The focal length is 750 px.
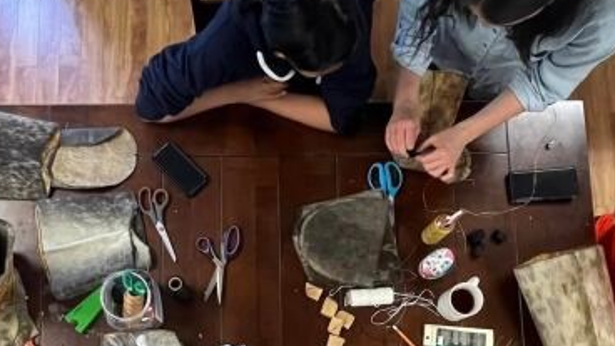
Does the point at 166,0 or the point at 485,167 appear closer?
the point at 485,167

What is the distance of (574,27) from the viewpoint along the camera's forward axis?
154 cm

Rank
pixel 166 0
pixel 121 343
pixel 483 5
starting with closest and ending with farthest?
pixel 483 5 < pixel 121 343 < pixel 166 0

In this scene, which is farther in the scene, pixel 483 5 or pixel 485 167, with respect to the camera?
pixel 485 167

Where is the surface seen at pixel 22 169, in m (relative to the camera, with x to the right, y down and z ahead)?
(-0.66, -0.01, 1.70)

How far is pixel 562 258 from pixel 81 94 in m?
1.85

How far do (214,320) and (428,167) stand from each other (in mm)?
596

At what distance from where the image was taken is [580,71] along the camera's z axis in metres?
1.67

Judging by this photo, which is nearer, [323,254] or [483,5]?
[483,5]

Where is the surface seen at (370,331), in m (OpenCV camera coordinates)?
(0.14, 0.36, 1.69)

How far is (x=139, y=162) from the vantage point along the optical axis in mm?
1757

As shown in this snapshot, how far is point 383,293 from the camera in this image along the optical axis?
66.2 inches

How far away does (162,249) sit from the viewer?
171cm

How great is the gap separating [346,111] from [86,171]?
0.62 meters

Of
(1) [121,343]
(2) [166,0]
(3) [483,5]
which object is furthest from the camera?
(2) [166,0]

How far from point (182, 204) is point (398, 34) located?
655 mm

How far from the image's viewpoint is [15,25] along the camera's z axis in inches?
112

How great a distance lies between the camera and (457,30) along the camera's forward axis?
5.89 feet

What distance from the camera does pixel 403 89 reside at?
1814 mm

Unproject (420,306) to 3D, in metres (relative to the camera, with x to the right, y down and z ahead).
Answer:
(0.25, 0.30, 1.71)

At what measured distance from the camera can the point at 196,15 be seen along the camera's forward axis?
7.55 feet

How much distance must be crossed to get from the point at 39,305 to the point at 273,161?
2.07 ft

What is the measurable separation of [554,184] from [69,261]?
1124 mm
